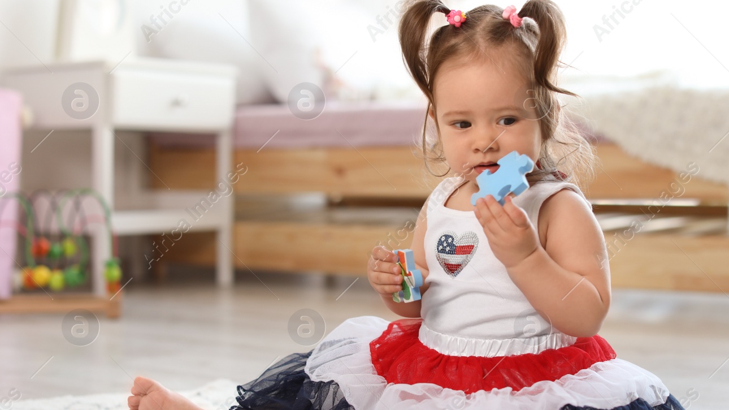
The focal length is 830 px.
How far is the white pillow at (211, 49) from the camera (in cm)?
253.1
